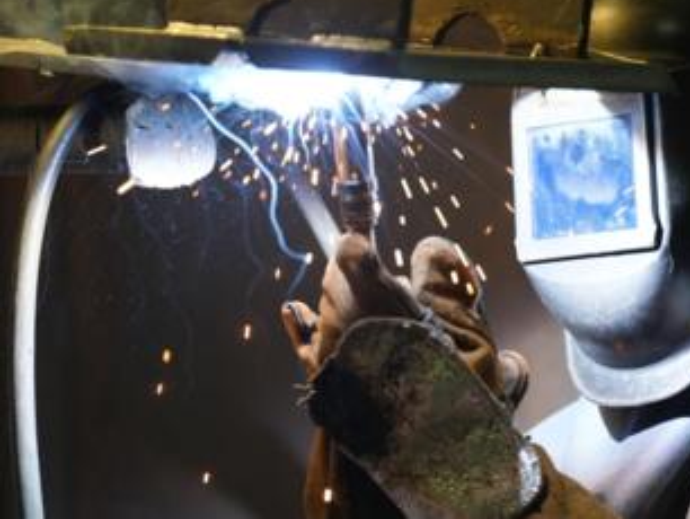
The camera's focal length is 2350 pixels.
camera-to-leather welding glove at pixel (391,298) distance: 4.8 feet.
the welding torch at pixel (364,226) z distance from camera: 4.8 feet.
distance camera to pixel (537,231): 5.3 feet.
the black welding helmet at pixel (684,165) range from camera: 5.0 feet.
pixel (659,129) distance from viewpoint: 5.0 feet.
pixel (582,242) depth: 5.2 feet.
